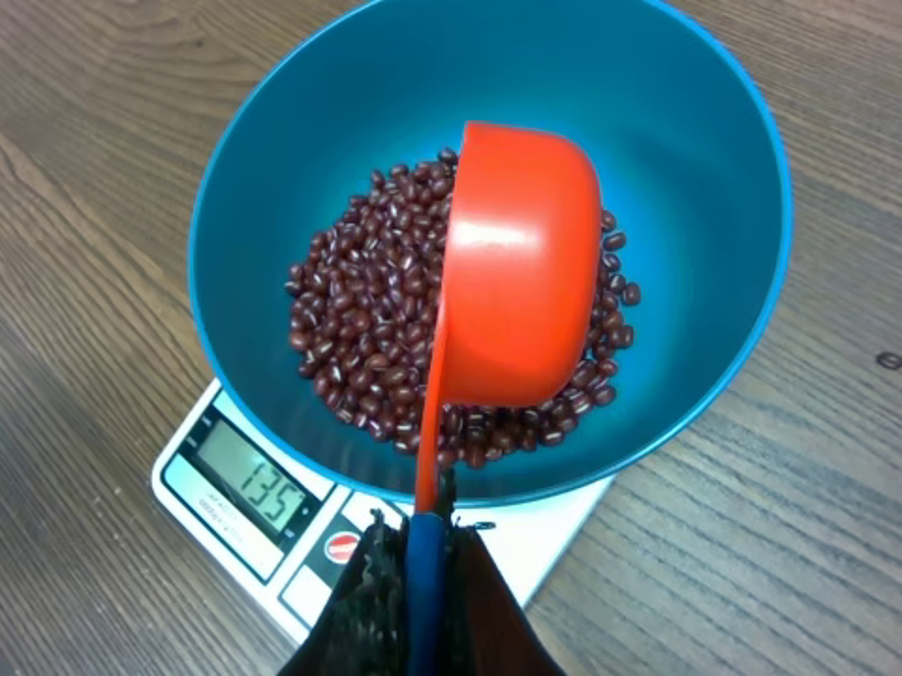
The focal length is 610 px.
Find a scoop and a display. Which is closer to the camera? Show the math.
Scoop: at (523, 237), depth ≈ 12.2 cm
Display: at (271, 494), depth ≈ 24.3 cm
Depths: 12.2 < 24.3
Answer: scoop
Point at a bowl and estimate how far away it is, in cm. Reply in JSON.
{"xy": [598, 72], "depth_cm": 20.8}
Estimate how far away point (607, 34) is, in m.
0.20
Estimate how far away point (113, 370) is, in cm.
29.7
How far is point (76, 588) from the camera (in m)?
0.26
